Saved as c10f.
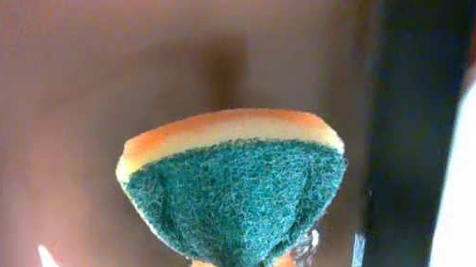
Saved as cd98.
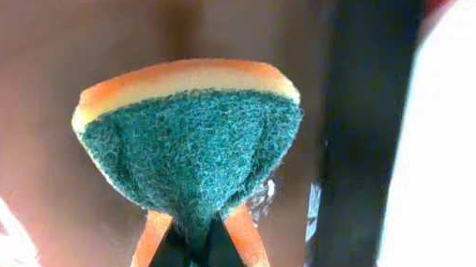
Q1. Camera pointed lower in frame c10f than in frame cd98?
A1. no

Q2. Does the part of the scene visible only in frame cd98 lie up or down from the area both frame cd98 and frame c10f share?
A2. down

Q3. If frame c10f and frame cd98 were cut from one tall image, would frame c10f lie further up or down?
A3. up

